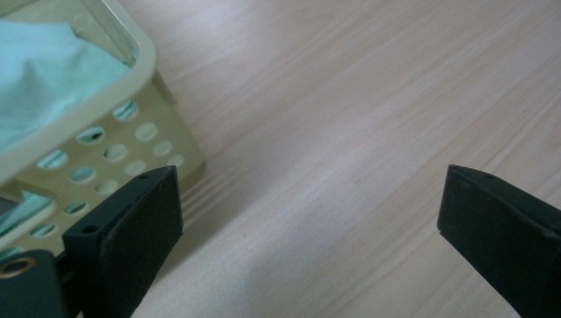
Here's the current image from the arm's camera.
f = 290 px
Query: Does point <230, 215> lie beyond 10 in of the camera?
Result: No.
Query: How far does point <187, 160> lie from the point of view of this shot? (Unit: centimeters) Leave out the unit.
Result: 15.5
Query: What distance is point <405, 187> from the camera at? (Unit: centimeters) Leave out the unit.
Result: 15.6
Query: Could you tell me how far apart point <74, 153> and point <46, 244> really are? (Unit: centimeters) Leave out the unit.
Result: 3.9
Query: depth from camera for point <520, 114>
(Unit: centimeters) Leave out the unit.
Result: 17.0
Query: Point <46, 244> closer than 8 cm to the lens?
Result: No.
